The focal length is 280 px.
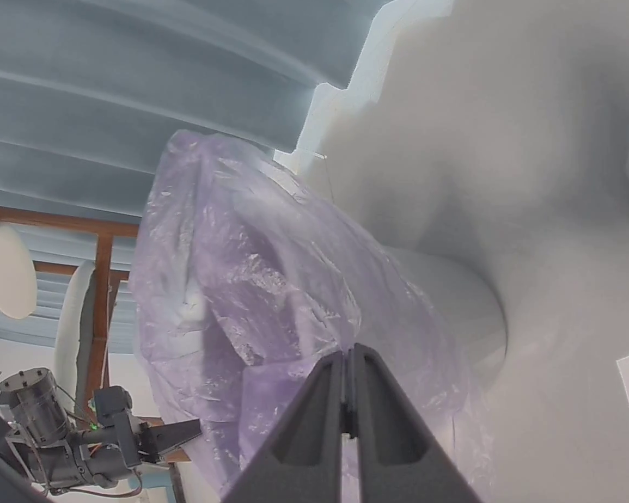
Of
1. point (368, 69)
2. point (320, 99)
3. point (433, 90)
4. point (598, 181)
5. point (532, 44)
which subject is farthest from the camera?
point (320, 99)

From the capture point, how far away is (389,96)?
0.40 meters

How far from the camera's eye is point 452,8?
0.973ft

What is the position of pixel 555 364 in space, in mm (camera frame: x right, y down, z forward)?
(215, 113, 198)

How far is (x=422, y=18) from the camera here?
34.8 cm

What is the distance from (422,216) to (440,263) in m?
0.07

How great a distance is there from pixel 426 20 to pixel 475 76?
0.552 feet

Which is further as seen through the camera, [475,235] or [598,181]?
[475,235]

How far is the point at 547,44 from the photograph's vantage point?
0.20m

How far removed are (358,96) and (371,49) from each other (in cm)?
10.7

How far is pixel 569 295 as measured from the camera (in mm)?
195

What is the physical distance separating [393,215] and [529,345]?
0.770 feet

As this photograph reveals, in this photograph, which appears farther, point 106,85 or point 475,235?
point 106,85

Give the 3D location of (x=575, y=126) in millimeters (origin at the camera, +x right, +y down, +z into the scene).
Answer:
(249, -114, 185)

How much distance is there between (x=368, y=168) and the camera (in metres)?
0.43

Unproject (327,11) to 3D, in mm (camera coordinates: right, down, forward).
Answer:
(9, -395, 372)

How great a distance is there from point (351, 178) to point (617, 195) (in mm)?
375

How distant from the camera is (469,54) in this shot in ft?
0.92

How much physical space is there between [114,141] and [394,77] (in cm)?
56.6

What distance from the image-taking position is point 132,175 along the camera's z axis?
25.87 inches

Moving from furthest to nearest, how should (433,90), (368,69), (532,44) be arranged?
1. (368,69)
2. (433,90)
3. (532,44)

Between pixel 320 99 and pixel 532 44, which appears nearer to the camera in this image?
pixel 532 44

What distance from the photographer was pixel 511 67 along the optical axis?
236 mm
